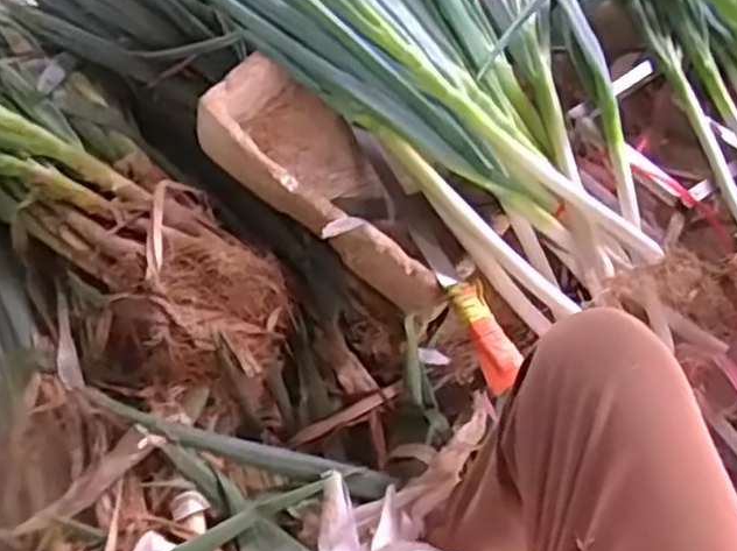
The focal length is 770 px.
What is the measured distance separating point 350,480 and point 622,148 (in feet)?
1.578

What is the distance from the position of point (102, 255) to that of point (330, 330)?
0.287 meters

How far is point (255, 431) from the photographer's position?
3.131 ft

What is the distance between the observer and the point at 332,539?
0.835 meters

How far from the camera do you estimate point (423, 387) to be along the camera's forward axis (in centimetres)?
93.3

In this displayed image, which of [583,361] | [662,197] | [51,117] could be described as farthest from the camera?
[51,117]

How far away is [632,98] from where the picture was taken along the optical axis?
1105 millimetres

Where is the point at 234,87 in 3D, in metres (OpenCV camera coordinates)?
(-0.154, -0.220, 0.908)

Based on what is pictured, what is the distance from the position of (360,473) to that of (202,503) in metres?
0.171

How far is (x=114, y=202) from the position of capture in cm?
96.4

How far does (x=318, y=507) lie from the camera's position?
33.92 inches

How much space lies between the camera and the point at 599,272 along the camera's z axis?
830 mm

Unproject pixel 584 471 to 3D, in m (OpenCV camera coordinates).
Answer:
(0.143, 0.129, 0.497)

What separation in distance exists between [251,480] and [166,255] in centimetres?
27.4

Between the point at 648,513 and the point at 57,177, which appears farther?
the point at 57,177

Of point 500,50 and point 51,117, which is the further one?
point 51,117

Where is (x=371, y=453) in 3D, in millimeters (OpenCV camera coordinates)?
(5, 215, 934)

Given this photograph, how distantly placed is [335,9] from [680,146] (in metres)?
0.529

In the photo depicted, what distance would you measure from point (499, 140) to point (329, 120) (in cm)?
23.0

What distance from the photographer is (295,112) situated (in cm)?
98.9

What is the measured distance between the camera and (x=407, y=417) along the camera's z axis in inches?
36.61

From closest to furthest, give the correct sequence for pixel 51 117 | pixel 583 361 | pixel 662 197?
pixel 583 361 → pixel 662 197 → pixel 51 117

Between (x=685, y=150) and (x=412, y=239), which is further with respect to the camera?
(x=685, y=150)
